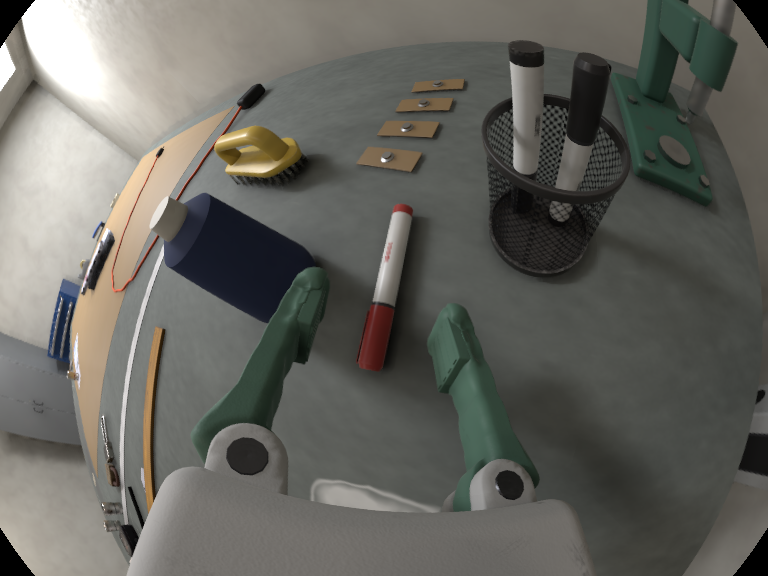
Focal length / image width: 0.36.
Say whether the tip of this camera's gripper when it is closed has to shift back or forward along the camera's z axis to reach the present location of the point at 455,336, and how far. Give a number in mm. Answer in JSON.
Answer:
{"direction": "back", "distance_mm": 21}

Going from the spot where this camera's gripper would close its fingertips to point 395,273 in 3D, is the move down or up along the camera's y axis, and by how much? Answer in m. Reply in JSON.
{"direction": "up", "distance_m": 0.023}

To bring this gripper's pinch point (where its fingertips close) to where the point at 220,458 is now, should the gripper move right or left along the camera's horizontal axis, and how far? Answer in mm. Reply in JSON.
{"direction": "left", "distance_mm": 33}

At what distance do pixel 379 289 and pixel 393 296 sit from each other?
0.038 ft

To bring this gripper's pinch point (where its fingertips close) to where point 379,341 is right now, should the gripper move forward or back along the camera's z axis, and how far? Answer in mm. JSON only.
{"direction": "forward", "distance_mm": 54}

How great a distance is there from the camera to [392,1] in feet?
1.04

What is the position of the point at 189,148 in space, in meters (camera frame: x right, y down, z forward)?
(-0.605, -0.434, 0.619)

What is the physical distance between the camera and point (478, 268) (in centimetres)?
19.7

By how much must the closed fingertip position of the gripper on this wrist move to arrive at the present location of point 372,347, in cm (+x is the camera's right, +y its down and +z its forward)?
(-0.7, 2.9, 5.2)

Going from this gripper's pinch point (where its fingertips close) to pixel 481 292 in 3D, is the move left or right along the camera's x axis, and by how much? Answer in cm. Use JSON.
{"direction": "right", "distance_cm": 7.2}

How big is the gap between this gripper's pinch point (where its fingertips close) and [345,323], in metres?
0.09

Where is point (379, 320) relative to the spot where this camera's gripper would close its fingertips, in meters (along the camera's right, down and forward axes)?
(-0.002, 0.011, 0.057)

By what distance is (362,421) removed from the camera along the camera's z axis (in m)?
0.19

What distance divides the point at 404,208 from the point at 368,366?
0.13 metres

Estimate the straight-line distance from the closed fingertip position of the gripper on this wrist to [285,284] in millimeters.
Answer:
104

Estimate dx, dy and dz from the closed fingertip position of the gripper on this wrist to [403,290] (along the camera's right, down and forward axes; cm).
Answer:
(1.6, -1.1, 7.8)

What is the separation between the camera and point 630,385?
12.6cm

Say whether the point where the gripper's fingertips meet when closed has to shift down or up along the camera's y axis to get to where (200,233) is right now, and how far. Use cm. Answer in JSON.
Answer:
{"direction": "up", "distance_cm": 4.6}

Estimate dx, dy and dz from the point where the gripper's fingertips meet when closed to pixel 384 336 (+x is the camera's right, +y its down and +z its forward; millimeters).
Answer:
(1, 22, 56)

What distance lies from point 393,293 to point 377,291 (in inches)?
0.47
